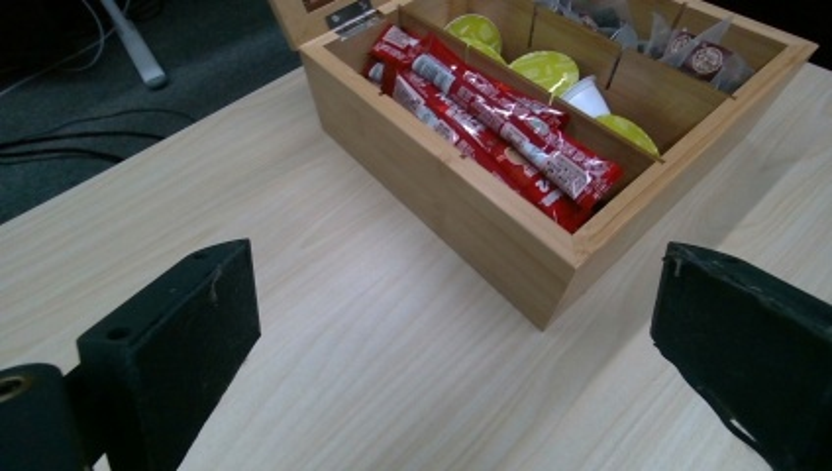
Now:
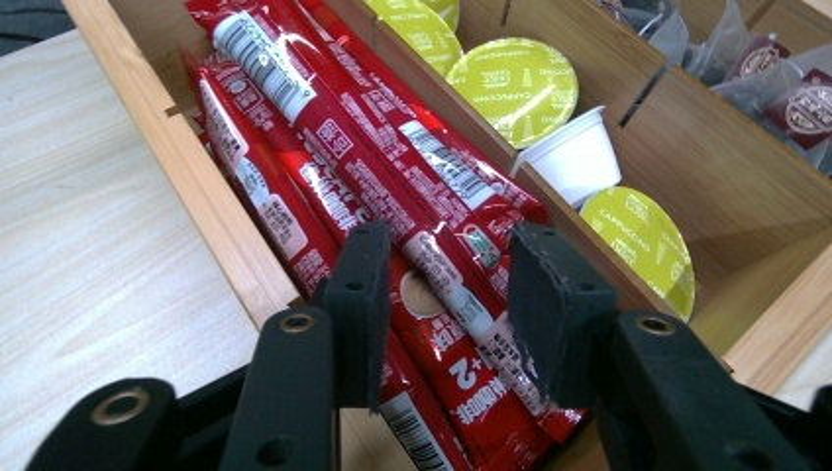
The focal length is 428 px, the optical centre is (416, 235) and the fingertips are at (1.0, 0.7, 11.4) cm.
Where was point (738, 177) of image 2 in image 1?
[673, 99]
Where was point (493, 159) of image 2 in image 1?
[539, 99]
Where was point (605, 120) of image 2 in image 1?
[597, 87]
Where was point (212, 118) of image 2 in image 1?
[401, 93]
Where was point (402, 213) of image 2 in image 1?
[497, 117]
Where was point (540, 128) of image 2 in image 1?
[560, 94]
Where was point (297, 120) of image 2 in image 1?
[447, 91]
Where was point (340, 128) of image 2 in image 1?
[466, 89]
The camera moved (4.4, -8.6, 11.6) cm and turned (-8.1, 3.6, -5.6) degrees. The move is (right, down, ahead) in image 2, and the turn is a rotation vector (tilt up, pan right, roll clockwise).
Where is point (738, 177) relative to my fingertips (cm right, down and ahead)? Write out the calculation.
Match in image 1: (673, 99)
Lens distortion: small
Without the rotation = (673, 99) rotated by (8.1, -3.6, 5.6) degrees = (665, 61)
Shift in y = 61 - 177 = -116 px
Pixels from centre = 61 - 235 = -174 px
Depth = (focal length * move down - pixels from centre * move ahead) / shift = (428 * (-8.6) - (-174) * 11.6) / (-116) = (-3680.8 - (-2018.4)) / (-116) = -1662.4 / (-116) = 14.3 cm
Right of the camera ~ 10.9 cm
Down from the camera ~ -2.0 cm
From the fingertips = (right, down, depth) - fingertips = (10.9, -2.0, 14.3) - (1.0, 0.7, 11.4) = (9.9, -2.7, 2.9) cm
If I closed now, would that point be between the fingertips? no
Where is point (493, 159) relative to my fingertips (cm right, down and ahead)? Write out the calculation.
Match in image 1: (539, 99)
Lens distortion: small
Without the rotation = (539, 99) rotated by (8.1, -3.6, 5.6) degrees = (532, 44)
Shift in y = 44 - 159 = -115 px
Pixels from centre = 44 - 235 = -191 px
Depth = (focal length * move down - pixels from centre * move ahead) / shift = (428 * (-8.6) - (-191) * 11.6) / (-115) = (-3680.8 - (-2215.6)) / (-115) = -1465.2 / (-115) = 12.7 cm
Right of the camera = (x - centre x) * depth / focal length = (493 - 416) * 12.7 / 428 = 2.3 cm
Down from the camera = (y - centre y) * depth / focal length = (159 - 235) * 12.7 / 428 = -2.3 cm
From the fingertips = (right, down, depth) - fingertips = (2.3, -2.3, 12.7) - (1.0, 0.7, 11.4) = (1.3, -3.0, 1.3) cm
If I closed now, would that point be between the fingertips? no
